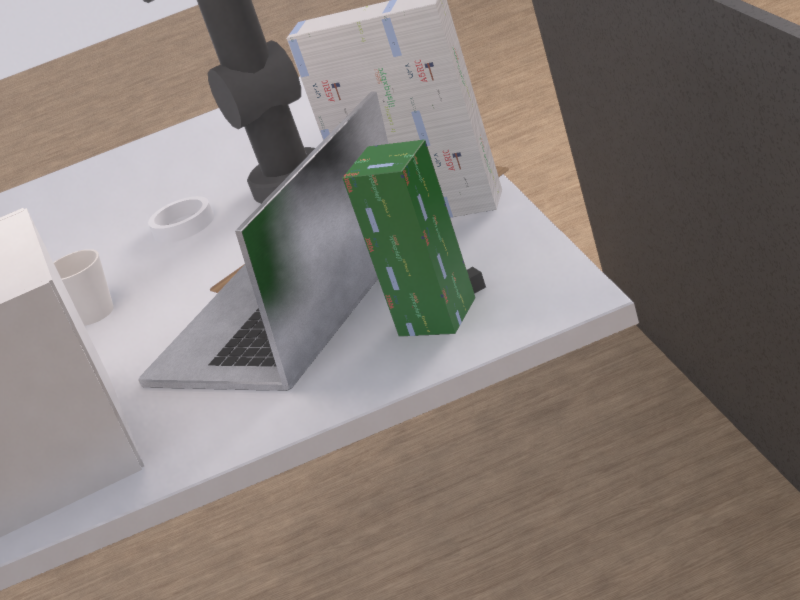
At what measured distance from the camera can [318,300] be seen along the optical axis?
1508 mm

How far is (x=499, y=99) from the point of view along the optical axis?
154.59 inches

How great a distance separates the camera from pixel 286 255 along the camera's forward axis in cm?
144.1

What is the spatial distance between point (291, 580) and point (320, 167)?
41.03 inches

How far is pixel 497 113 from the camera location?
3839mm

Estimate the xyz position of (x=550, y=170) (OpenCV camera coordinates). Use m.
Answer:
(0.388, -0.334, 3.407)

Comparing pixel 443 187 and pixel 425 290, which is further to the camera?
pixel 443 187

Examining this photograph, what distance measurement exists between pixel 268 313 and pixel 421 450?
1.154 meters

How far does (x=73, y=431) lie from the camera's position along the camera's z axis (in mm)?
1379

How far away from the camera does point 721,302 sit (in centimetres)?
211.7

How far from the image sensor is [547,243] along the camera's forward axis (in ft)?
5.201

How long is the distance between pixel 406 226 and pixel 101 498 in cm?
43.3

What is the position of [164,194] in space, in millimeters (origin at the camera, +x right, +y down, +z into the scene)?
(-375, -168, 2104)

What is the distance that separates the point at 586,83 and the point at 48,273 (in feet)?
4.197

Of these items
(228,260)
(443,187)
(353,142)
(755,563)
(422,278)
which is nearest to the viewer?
(422,278)

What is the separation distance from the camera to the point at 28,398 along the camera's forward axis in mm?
1348

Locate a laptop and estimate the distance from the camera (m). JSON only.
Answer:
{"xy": [287, 275], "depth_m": 1.446}

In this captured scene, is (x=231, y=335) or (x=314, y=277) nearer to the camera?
(x=314, y=277)
